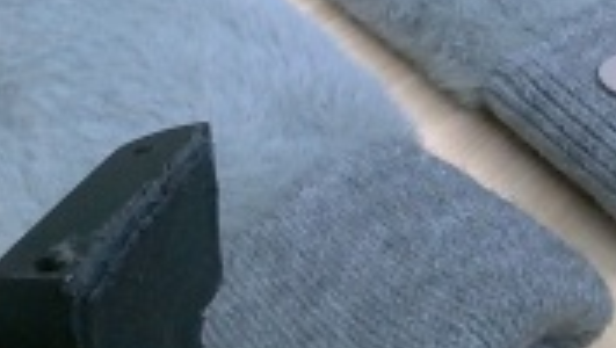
* **3D dist the spot at column 224, row 328 to the spot at column 120, row 266:** 6.6 cm
* **3D dist the spot at column 342, row 95 to the spot at column 586, row 154:** 5.9 cm
* **3D dist the spot at column 537, row 346 to the spot at column 495, row 227:** 2.5 cm
* **sensor-to-spot at column 495, row 227 distance:** 15.1 cm
